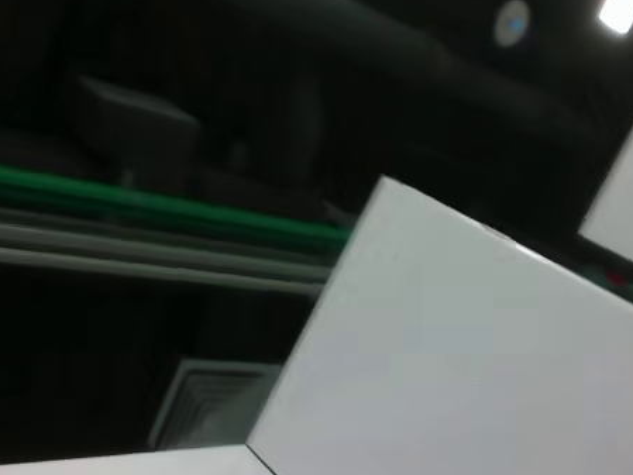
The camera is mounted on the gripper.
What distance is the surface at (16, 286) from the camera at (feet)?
6.7 ft.
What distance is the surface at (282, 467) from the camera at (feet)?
3.3 ft.
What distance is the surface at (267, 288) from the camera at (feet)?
8.1 ft.
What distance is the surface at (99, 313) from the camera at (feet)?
7.3 ft.
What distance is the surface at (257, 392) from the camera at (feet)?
8.9 ft.
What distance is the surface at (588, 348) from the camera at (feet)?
2.5 ft.
